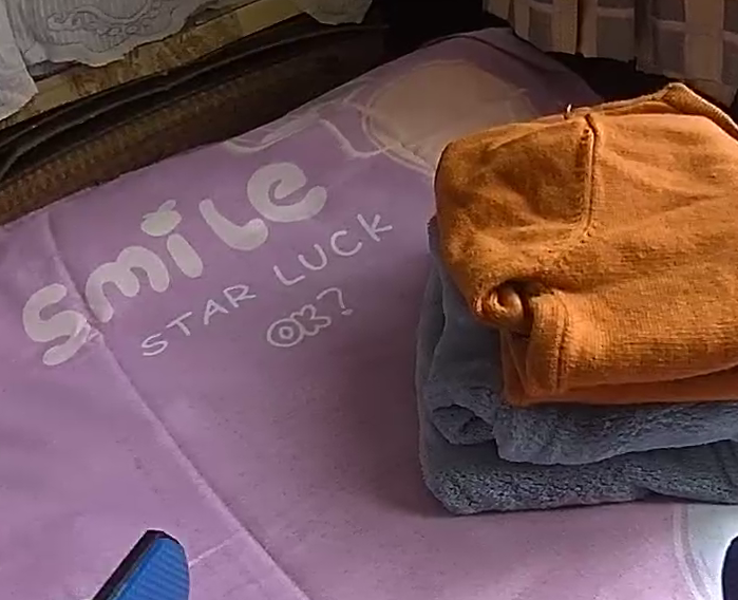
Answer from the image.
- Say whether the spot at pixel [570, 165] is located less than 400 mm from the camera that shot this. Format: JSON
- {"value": true}
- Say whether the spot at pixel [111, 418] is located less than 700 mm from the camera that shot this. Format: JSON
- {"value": true}
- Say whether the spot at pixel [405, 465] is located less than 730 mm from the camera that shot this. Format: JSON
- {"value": true}
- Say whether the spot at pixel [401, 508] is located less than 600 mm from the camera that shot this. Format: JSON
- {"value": true}
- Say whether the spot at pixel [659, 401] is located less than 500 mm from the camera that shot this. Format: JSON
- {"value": true}
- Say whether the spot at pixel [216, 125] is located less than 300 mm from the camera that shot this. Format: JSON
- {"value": false}
